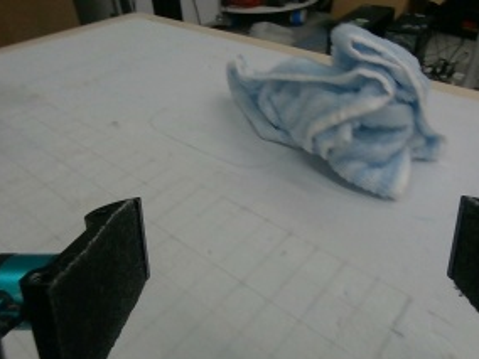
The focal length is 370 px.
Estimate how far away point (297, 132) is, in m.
0.27
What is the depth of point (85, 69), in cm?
45.6
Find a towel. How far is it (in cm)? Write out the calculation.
Location: (341, 105)
Edge pixels: (310, 153), (373, 34)
Size in pixels = sqrt((373 - 310)**2 + (153 - 34)**2) = 135 px
True size ~ 8.8 cm
Depth = focal length * true size / size in pixels = 370 * 8.8 / 135 = 24.1 cm
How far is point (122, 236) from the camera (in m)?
0.09
